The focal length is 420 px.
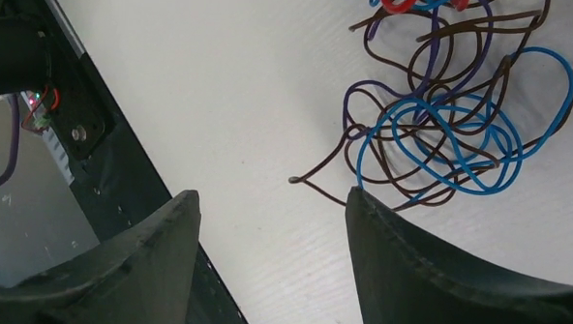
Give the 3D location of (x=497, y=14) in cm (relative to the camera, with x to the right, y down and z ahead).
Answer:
(8.9, -6.2, 17.4)

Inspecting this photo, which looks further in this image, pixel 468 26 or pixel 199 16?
pixel 199 16

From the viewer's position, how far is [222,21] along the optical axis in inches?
9.85

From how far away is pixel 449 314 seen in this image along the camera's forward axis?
6.3 centimetres

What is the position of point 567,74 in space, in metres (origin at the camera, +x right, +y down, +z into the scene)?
(0.113, -0.035, 0.168)

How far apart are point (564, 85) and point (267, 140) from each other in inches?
6.10

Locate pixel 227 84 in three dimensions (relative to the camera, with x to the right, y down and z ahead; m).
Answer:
(-0.038, -0.050, 0.263)

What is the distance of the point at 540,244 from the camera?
19.3 cm

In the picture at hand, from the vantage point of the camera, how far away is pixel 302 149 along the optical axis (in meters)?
0.247

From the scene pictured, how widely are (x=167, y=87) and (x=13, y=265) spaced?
17.07 inches

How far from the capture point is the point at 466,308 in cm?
5.8

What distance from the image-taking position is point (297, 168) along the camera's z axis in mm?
253

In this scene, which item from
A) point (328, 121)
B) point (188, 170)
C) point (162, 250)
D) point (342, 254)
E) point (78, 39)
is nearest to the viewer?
point (162, 250)

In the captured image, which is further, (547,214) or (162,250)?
(547,214)

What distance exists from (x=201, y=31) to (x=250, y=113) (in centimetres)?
6.1

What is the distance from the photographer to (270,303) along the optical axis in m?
0.303

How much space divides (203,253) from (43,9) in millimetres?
250

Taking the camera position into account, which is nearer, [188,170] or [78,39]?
[188,170]

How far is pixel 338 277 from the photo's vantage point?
26.2 cm

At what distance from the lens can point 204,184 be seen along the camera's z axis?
302 mm

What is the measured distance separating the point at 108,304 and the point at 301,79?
18.3 cm

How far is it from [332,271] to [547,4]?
7.11 inches

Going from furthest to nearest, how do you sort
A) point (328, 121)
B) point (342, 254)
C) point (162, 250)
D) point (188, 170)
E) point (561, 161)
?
1. point (188, 170)
2. point (342, 254)
3. point (328, 121)
4. point (561, 161)
5. point (162, 250)
